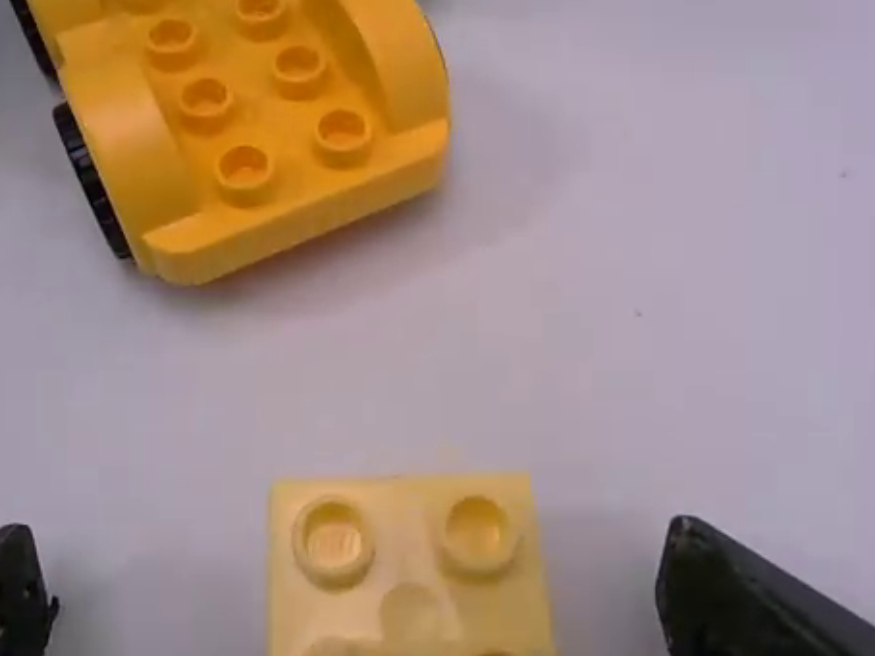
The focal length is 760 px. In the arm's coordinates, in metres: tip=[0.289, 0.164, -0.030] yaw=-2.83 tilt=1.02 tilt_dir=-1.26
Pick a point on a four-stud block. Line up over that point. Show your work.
Four-stud block: at (419, 628)
Where the gripper would land: (352, 564)
Error right in the image ~ 0.007 m
Error up in the image ~ -0.008 m
Image right, in the arm's axes = (cos(yaw), sin(yaw)) = (cos(-2.83), sin(-2.83)) = (-0.952, -0.307)
Image up, in the arm's axes = (-sin(yaw), cos(yaw)) = (0.307, -0.952)
Move = error right * image right + error up * image up = 0.007 * (-0.952, -0.307) + (-0.008) * (0.307, -0.952) = (-0.009, 0.005) m
New position = tip + move = (0.289, 0.164) + (-0.009, 0.005) = (0.280, 0.169) m
Distance to move = sqrt((-0.009)**2 + 0.005**2) = 0.010 m
Lined up already (within 0.02 m)? 0.010 < 0.02, so yes
